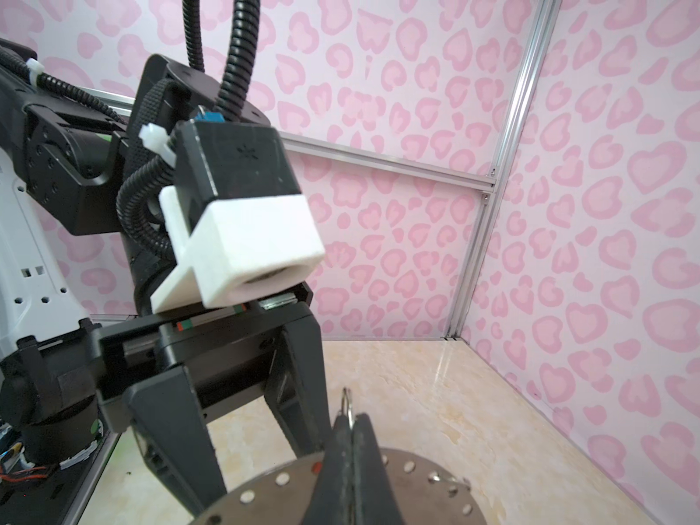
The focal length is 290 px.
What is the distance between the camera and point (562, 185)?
0.613 m

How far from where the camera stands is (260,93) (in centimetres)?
58.4

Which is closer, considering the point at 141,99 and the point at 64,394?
the point at 141,99

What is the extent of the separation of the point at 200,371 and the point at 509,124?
0.829 meters

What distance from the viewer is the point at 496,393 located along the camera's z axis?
60.9 cm

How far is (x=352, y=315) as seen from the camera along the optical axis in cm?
77.9

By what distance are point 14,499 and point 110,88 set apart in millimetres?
563

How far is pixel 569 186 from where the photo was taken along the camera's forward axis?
0.601m

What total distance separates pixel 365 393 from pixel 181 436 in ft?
1.558

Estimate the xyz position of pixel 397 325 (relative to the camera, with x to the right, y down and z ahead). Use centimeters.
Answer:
(13.2, 16.6, 82.5)

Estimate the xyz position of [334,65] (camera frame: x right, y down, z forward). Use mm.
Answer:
(-33, -377, 603)

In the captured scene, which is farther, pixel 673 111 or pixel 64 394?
pixel 673 111

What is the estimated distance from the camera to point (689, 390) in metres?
0.412

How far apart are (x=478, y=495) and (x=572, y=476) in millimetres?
178

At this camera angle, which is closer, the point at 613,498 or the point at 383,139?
the point at 613,498

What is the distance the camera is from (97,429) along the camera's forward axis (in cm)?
35.8

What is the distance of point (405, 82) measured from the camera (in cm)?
64.9
